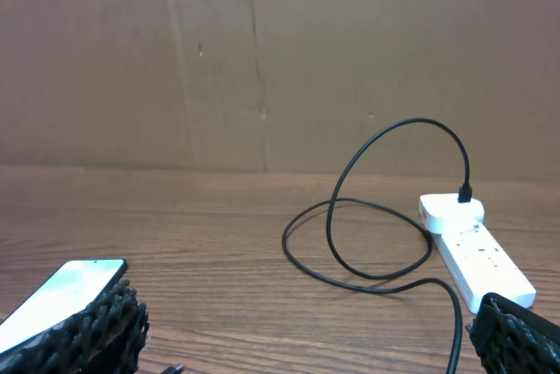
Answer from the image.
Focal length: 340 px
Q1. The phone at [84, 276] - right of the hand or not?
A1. No.

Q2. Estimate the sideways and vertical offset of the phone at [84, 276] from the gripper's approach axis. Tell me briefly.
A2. You'd move 25.8 cm left and 17.5 cm down.

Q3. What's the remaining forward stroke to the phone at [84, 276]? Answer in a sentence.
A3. Moving straight along its axis, the tool tip reaches the level of the phone at [84, 276] after 22.1 cm.

